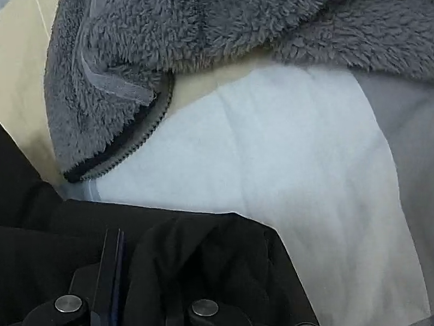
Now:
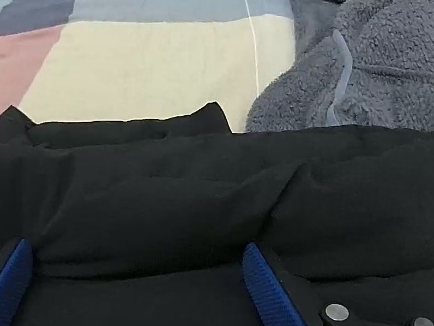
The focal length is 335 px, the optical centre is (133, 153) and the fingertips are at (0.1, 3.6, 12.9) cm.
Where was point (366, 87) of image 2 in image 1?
out of view
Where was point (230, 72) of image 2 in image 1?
[26, 54]
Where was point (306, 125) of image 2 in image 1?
[73, 83]
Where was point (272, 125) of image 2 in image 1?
[56, 95]
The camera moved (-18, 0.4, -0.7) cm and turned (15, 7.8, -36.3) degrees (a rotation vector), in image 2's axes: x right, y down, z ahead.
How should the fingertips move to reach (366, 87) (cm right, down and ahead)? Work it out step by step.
Match in image 1: out of view, so can't triangulate
Depth by eye ≈ 21.7 cm
Right of the camera ≈ 18.6 cm
Down from the camera ≈ -5.3 cm
From the fingertips = (right, down, depth) − fingertips = (18.6, -5.3, 21.7) − (0.1, 3.6, 12.9) = (18.5, -8.9, 8.8) cm
Would closing now pinch that exact spot? no
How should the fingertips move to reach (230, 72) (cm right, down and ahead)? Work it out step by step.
Match in image 1: (26, 54)
Lens distortion: large, but it mostly cancels out here
Corrected for the turn = (26, 54) rotated by (-15, -7.8, 36.3) degrees = (38, 81)
Disparity in x = 38 − 230 = -192 px
Pixels from centre = 38 − 133 = -95 px
Depth = (focal length × move right − pixels from centre × move ahead) ÷ disparity = (335 × (-18) − (-95) × (-0.7)) ÷ (-192) = (-6030 − 66.5) ÷ (-192) = -6096.5 ÷ (-192) = 31.8 cm
Right of the camera ≈ 9.7 cm
Down from the camera ≈ -8.1 cm
From the fingertips = (right, down, depth) − fingertips = (9.7, -8.1, 31.8) − (0.1, 3.6, 12.9) = (9.6, -11.7, 18.9) cm
Would closing now pinch that exact spot? no
